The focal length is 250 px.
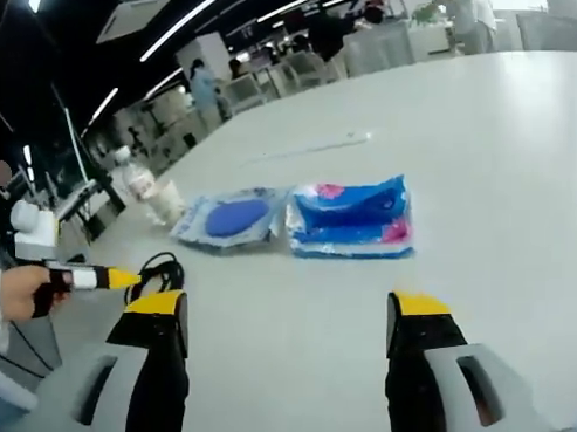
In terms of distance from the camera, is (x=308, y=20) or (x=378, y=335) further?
(x=308, y=20)

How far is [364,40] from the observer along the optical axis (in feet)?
3.900

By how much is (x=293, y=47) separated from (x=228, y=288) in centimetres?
289.8

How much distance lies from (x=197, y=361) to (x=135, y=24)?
406.4 cm

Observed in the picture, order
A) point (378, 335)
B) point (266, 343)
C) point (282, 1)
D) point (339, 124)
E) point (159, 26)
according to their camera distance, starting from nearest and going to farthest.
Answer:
point (378, 335) → point (266, 343) → point (339, 124) → point (159, 26) → point (282, 1)

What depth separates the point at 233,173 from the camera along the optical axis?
530mm

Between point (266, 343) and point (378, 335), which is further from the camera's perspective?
point (266, 343)

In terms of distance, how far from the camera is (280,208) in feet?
0.993

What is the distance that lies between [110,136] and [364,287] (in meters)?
5.644

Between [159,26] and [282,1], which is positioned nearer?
[159,26]

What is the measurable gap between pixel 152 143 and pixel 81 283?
5.219 meters

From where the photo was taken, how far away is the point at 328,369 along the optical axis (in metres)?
0.158

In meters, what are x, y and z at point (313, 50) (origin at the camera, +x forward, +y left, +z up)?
(2.270, -0.284, 1.792)

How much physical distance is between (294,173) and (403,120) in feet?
0.762

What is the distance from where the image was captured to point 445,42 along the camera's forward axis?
119.12 inches

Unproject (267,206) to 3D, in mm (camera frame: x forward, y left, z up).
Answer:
(349, 30, 13)

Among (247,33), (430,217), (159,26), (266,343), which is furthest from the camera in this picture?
(159,26)

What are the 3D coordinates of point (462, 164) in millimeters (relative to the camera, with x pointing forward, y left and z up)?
(251, -221, 57)

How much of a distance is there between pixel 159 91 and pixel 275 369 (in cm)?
587.1

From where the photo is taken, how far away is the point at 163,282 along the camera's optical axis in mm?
305

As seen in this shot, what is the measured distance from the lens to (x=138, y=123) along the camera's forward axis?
439.2cm

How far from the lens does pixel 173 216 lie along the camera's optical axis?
1.357 feet

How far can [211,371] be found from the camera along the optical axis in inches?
7.34
